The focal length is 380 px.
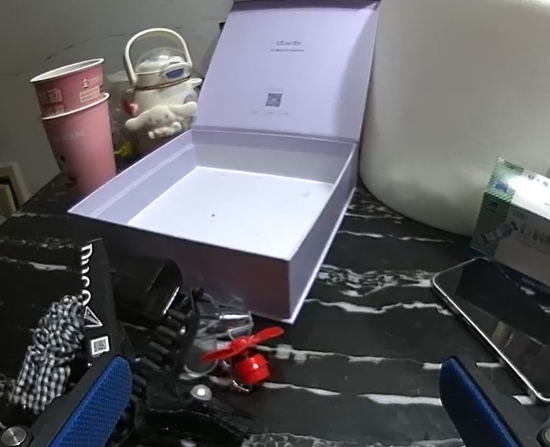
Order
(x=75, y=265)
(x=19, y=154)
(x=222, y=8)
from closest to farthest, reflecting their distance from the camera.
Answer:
(x=75, y=265), (x=222, y=8), (x=19, y=154)

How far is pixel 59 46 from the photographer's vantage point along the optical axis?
2.318 ft

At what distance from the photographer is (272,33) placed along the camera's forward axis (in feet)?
1.549

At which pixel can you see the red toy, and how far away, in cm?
(247, 359), 22.1 cm

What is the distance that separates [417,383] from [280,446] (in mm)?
98

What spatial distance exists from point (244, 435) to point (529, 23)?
353 millimetres

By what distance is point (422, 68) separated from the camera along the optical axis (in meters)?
0.323

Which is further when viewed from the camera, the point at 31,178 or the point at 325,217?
the point at 31,178

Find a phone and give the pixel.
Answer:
[512,327]

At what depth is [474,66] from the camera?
27.4cm

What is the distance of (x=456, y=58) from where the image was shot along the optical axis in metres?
0.286

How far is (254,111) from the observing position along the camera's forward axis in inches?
17.93

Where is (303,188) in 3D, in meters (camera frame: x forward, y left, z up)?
(0.438, -0.034, 0.041)

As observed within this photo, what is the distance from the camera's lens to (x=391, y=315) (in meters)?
0.270

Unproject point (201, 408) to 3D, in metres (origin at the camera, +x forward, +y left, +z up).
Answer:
(0.178, 0.039, -0.097)

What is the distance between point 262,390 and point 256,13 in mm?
493

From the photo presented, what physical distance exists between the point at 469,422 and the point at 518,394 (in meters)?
0.170

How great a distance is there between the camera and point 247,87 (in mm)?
465

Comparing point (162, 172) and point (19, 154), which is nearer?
point (162, 172)
